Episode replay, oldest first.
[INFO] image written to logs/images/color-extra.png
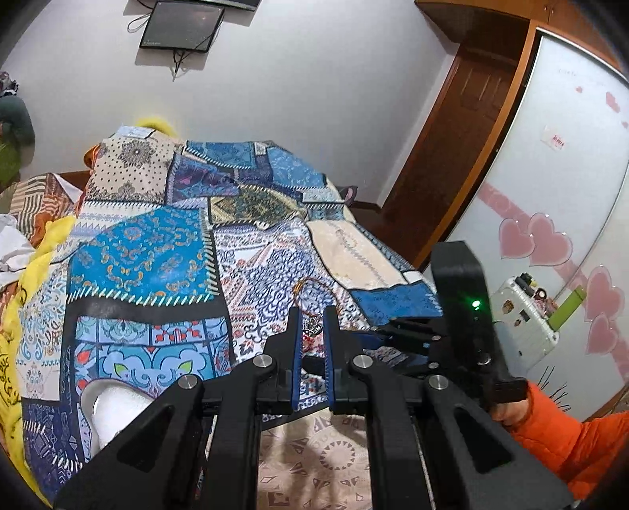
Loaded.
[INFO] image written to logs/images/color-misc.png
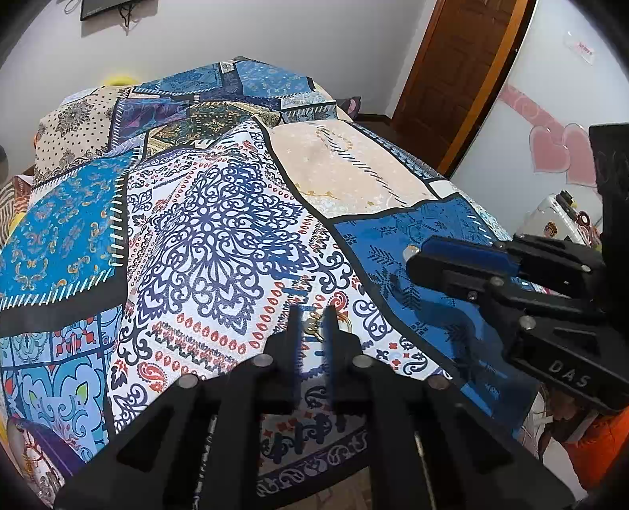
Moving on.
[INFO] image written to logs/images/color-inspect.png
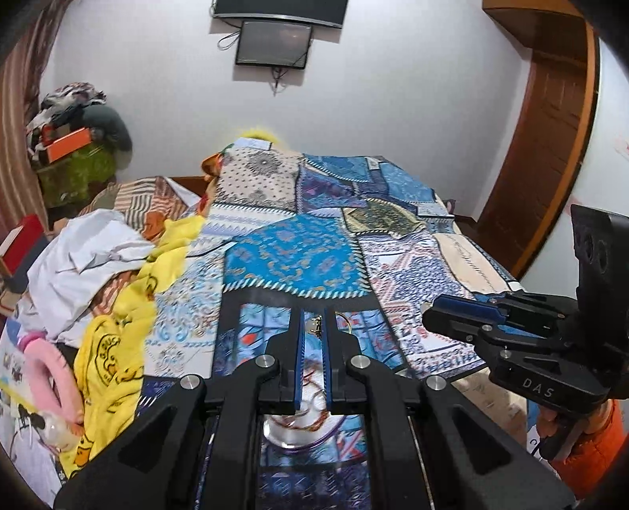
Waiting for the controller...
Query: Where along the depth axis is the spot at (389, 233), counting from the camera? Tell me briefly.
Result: Around 0.50 m.
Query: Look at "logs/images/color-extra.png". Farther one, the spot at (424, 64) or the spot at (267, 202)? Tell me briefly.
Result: Looks like the spot at (424, 64).
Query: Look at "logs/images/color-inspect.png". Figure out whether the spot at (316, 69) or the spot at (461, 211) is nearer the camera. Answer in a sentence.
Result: The spot at (316, 69) is in front.
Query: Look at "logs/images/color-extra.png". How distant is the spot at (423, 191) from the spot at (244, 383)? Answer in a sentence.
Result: My estimate is 2.19 m.
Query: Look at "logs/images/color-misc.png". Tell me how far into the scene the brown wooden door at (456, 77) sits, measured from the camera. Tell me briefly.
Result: 1.16 m.
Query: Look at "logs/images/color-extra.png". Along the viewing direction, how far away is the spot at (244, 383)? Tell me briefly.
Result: Close to 0.07 m.
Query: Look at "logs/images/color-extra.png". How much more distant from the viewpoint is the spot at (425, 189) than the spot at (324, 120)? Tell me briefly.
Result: Just about 0.34 m.
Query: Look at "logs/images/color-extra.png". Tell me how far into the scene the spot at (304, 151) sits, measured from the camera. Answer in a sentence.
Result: The camera is 1.69 m from the spot at (304, 151).
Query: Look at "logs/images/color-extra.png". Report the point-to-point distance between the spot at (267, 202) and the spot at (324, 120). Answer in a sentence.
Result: That's roughly 1.32 m.
